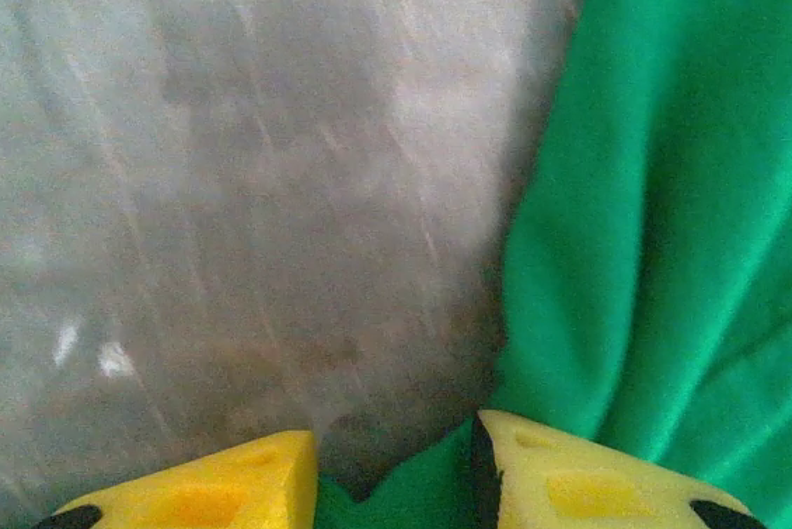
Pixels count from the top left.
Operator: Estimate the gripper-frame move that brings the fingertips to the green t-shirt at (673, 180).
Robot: right by 4.8 centimeters; up by 4.0 centimeters; forward by 2.0 centimeters
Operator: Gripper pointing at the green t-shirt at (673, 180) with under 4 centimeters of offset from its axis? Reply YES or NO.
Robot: NO
